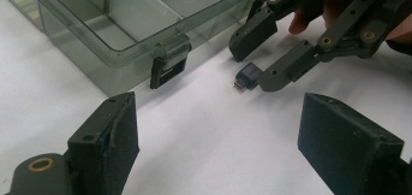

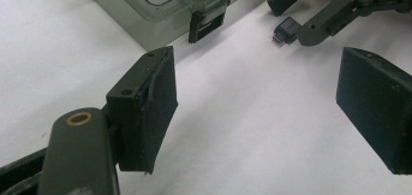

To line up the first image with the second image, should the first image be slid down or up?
Up

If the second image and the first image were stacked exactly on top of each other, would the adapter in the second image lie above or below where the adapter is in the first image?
Above

